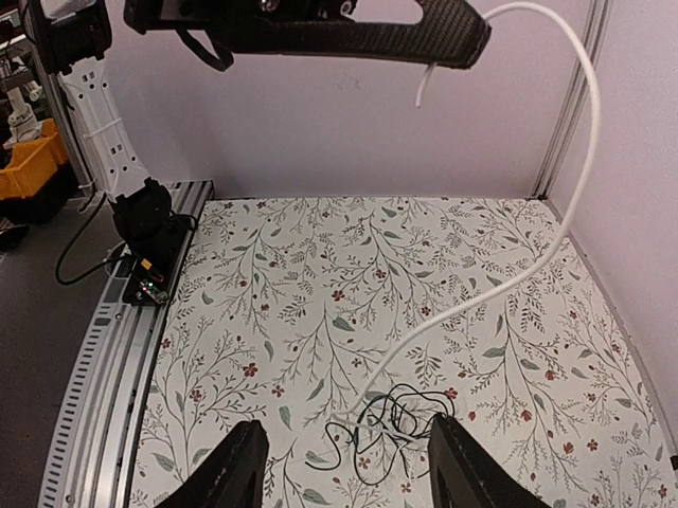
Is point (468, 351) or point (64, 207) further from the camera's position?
point (64, 207)

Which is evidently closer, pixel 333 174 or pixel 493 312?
pixel 493 312

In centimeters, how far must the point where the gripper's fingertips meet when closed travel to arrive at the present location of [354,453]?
31.1

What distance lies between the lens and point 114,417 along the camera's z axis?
0.362m

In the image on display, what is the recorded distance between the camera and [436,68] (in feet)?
1.847

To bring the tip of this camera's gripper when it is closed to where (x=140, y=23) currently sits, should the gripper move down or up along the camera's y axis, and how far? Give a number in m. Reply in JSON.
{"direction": "up", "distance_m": 0.127}

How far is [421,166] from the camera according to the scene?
2.330 ft

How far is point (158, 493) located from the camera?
30.4 cm

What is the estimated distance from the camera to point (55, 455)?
30.8 centimetres

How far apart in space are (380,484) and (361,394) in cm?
11.1

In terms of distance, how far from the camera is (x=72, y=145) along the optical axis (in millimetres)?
594

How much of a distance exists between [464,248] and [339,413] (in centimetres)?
34.6

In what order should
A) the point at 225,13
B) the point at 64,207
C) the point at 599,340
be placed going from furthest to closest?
the point at 64,207
the point at 599,340
the point at 225,13

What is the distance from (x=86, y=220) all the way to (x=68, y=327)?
0.814 feet

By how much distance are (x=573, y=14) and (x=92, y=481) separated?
40.14 inches

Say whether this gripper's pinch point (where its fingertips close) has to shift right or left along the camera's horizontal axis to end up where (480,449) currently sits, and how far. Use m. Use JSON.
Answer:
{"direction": "right", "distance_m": 0.031}

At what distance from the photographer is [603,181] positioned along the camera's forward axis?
53.9 centimetres

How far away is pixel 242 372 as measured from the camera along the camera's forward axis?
42.4 centimetres

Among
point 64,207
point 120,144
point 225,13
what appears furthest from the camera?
point 64,207

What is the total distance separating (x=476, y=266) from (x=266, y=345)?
0.347 meters

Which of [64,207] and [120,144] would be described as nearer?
[120,144]

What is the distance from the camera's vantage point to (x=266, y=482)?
0.329 meters

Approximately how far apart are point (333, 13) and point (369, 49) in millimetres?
37

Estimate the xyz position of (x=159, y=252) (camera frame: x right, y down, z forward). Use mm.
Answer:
(-283, 0, 518)

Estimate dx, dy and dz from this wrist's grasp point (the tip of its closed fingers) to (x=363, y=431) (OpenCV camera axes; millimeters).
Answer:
(25, 150, 281)

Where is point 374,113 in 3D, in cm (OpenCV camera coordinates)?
(6.2, -25.4, 62.8)

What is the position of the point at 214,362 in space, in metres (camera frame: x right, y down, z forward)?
(-0.161, 0.141, 0.430)
